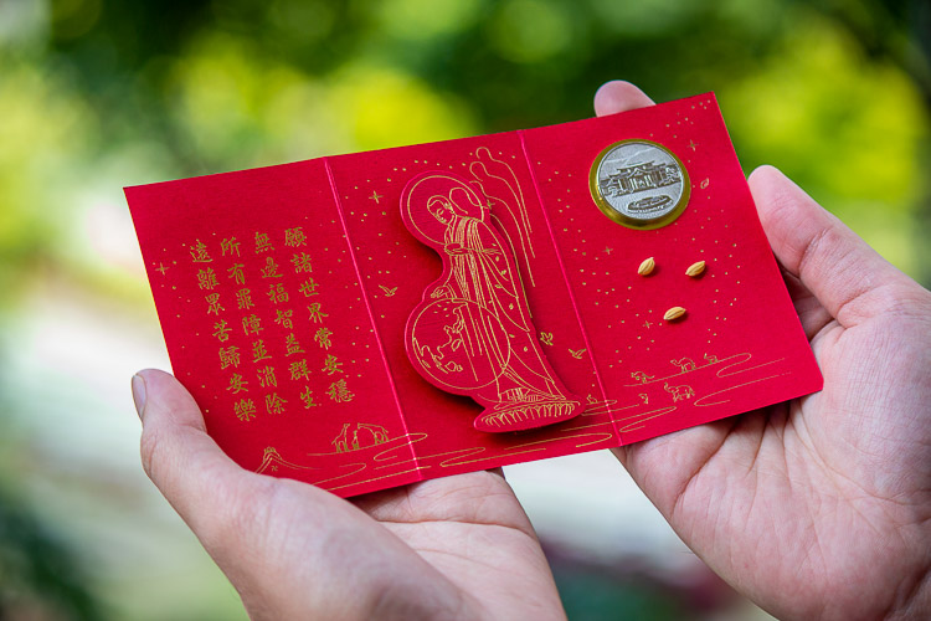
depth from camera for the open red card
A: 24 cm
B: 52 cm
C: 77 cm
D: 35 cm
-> D
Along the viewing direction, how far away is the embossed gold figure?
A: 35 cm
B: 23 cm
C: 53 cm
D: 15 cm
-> A
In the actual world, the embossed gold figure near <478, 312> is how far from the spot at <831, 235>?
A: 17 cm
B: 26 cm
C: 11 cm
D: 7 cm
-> C
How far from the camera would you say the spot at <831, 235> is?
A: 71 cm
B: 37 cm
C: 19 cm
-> B
